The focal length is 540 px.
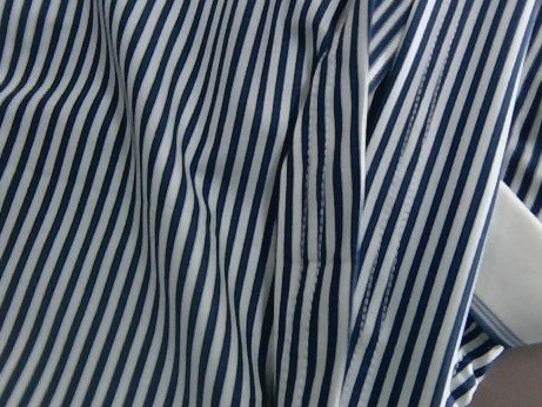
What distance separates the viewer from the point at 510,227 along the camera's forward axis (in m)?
0.182

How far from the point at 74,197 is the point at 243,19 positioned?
0.089 meters

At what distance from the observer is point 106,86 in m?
0.205

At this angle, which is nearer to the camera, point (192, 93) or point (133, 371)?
point (133, 371)

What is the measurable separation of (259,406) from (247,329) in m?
0.024

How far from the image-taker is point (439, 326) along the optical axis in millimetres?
171

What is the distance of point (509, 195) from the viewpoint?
0.610 feet

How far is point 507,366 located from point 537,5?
130 millimetres

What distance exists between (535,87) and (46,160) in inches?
7.13

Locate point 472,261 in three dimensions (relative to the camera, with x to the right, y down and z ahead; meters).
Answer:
(0.065, 0.019, 0.175)

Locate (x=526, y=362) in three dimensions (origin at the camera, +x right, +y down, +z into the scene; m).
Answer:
(0.088, 0.055, 0.187)

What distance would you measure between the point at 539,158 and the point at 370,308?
0.275ft

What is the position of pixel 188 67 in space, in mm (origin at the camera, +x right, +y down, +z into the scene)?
(-31, -50, 202)

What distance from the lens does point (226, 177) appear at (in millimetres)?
188

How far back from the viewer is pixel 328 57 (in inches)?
7.52

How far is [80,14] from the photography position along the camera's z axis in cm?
21.2

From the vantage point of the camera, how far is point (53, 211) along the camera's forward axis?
0.191m

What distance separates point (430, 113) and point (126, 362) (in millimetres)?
133

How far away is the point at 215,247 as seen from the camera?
0.181 meters

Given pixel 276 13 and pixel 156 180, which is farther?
pixel 276 13
